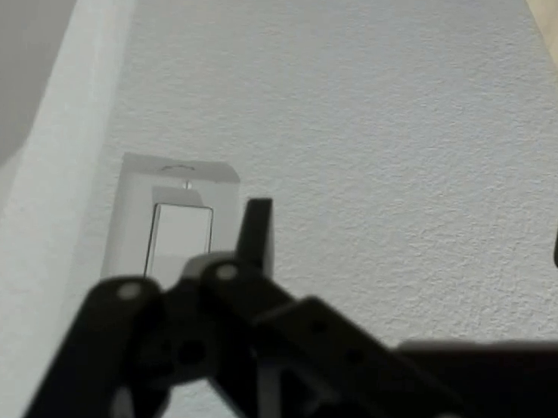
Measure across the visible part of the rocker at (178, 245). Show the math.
Real size ≈ 3.3 cm
Endpoints: (149, 242), (209, 249)
Size in the image = √((209 − 149)² + (249 − 242)²) = 60 px
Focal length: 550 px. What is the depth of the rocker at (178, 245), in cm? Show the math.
Depth = focal length × real size / size in the image = 550 × 3.3 / 60 = 30.2 cm
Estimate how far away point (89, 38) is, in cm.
38.4
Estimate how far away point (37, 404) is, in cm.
8.2
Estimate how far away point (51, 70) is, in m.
0.358
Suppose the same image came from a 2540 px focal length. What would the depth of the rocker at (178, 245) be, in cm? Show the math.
Depth = focal length × real size / size in the image = 2540 × 3.3 / 60 = 139.7 cm
